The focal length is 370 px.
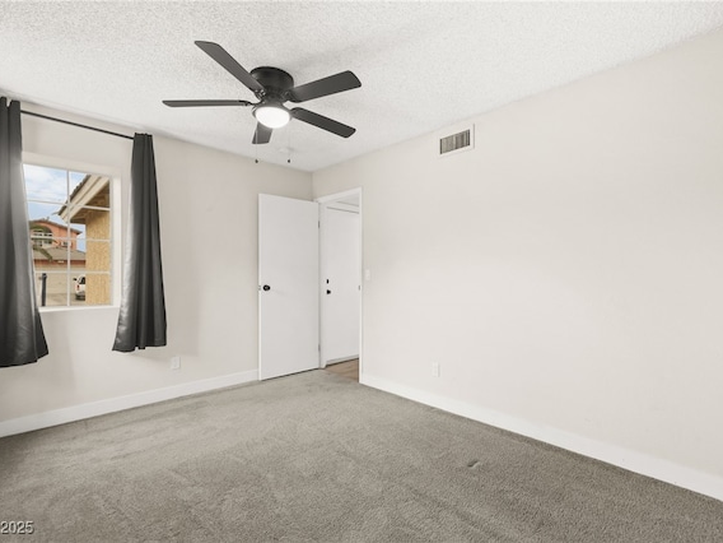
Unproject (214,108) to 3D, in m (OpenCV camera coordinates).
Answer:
(-1.19, -1.31, 3.02)

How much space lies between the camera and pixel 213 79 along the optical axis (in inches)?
101

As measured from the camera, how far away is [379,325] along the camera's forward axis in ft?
13.0

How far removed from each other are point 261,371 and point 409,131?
9.84ft

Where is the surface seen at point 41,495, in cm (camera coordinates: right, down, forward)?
(-177, 123, 208)

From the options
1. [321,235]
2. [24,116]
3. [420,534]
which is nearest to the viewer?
[420,534]

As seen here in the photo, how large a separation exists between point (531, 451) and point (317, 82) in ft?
8.92

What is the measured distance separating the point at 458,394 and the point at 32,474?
9.87ft

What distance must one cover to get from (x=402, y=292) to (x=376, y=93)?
1846 millimetres

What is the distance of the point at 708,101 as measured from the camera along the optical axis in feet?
6.68

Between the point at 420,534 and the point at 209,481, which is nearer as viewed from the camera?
the point at 420,534

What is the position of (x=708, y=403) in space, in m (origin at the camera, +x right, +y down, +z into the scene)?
(1.94, 0.74, 2.03)

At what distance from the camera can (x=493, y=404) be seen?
9.80 feet

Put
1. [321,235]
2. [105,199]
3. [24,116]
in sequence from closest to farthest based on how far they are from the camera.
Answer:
[24,116], [105,199], [321,235]

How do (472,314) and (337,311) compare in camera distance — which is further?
(337,311)

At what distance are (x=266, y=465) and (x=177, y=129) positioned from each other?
2.98 metres

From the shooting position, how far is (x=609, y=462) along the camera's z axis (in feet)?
7.73

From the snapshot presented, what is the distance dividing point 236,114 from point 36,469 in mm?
2835

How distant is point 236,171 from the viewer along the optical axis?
418 cm

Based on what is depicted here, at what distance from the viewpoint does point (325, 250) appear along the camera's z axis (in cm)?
482

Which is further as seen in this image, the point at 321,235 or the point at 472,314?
the point at 321,235

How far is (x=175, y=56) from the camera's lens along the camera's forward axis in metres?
2.30

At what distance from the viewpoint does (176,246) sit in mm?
3720
